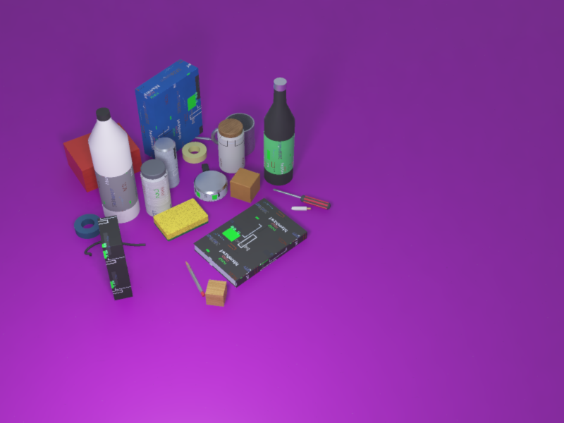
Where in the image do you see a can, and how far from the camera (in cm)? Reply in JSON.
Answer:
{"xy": [168, 158], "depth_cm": 185.5}

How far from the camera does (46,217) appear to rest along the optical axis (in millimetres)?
1856

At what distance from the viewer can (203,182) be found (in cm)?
189.9

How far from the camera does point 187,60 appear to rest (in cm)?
231.8

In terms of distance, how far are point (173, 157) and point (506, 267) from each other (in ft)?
2.76

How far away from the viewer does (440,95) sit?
87.39 inches

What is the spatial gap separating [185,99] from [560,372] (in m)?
1.10

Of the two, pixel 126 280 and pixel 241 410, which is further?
pixel 126 280

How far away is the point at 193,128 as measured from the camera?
204.2cm

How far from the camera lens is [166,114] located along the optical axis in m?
1.92

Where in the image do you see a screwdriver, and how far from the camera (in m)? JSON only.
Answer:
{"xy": [309, 200], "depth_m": 1.888}

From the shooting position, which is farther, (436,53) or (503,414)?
(436,53)

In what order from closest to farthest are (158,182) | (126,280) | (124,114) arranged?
(126,280), (158,182), (124,114)

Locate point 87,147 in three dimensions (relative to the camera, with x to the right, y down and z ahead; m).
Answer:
(-0.494, -0.162, 1.921)

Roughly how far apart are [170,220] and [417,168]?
2.177ft

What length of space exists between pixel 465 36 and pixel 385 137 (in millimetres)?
588

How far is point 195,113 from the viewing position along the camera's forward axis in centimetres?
201.6

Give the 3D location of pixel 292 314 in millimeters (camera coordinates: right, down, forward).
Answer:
(23, 228, 1666)

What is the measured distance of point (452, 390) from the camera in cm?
154.3
